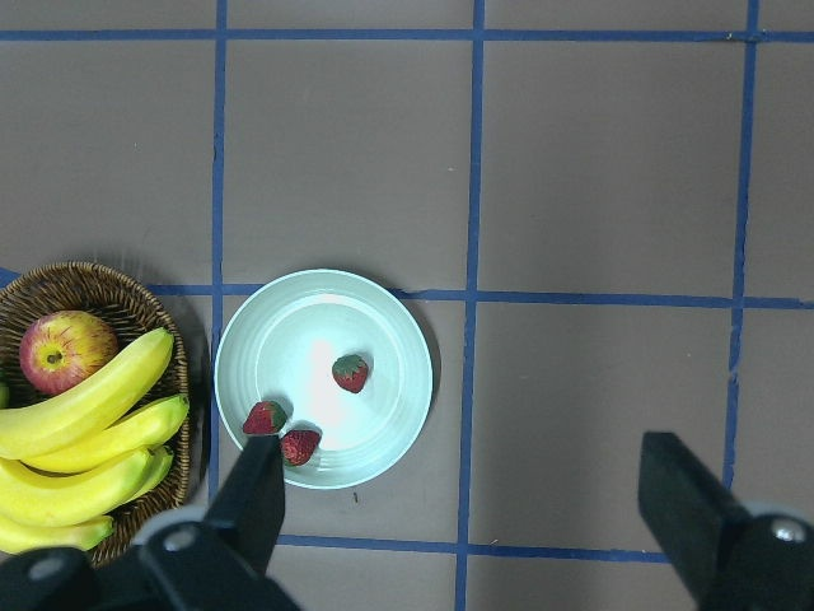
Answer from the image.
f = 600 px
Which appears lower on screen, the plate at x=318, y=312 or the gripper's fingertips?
The gripper's fingertips.
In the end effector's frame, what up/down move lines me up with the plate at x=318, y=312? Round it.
5 centimetres down.
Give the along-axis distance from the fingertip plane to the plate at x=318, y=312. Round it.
38 centimetres.
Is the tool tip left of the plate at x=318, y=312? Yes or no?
no
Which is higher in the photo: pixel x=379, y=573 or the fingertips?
The fingertips.
